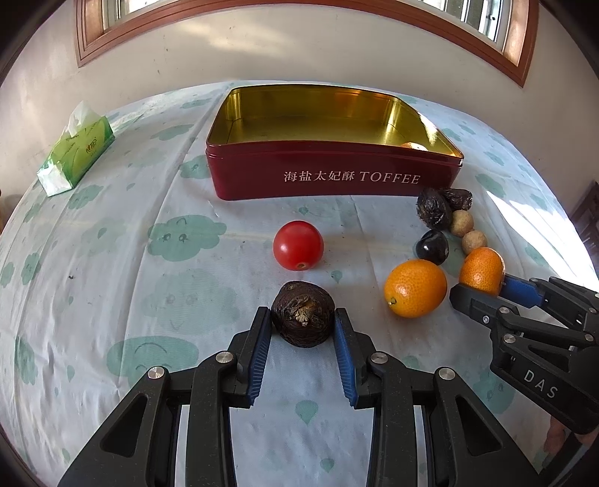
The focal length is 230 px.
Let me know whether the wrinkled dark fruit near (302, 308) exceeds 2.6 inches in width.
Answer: No.
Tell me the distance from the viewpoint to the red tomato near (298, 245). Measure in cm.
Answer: 13.1 centimetres.
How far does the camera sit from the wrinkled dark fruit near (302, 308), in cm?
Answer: 11.0 centimetres.
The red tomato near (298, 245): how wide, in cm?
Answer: 3.0 centimetres.
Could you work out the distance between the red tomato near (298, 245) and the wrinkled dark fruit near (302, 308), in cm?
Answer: 3.7 centimetres.
